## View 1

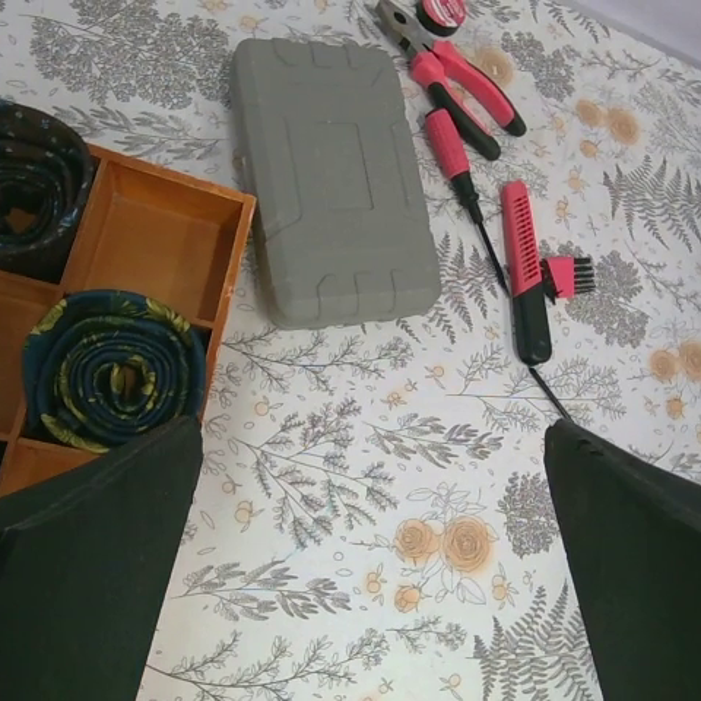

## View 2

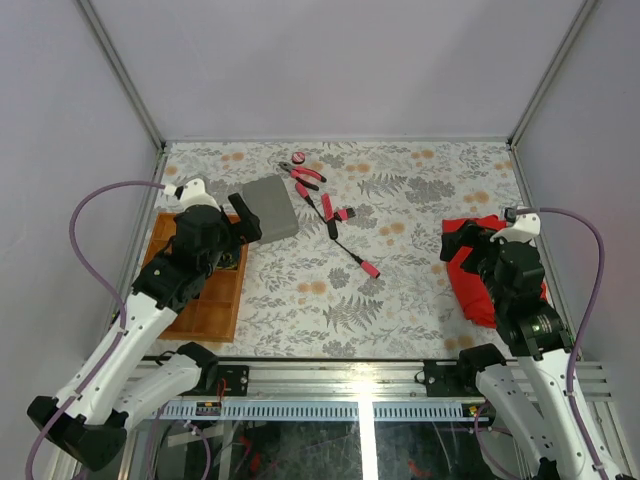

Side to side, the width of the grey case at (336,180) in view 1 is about 4.7 inches.
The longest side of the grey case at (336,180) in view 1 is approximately 7.9 inches.
